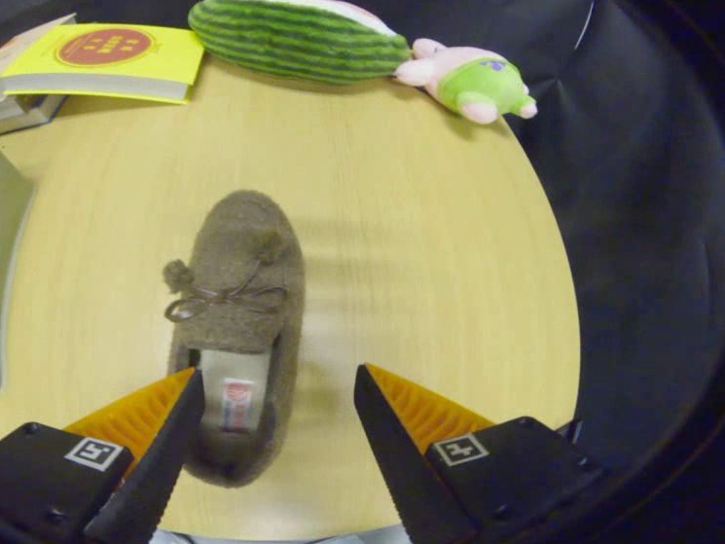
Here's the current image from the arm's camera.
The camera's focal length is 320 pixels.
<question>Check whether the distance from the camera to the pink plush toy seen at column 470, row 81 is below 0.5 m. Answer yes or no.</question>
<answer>yes</answer>
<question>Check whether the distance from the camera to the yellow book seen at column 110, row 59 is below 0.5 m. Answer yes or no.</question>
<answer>yes</answer>
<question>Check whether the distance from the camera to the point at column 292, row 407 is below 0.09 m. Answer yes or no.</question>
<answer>no</answer>
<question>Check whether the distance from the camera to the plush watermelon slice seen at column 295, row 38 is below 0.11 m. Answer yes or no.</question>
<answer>no</answer>
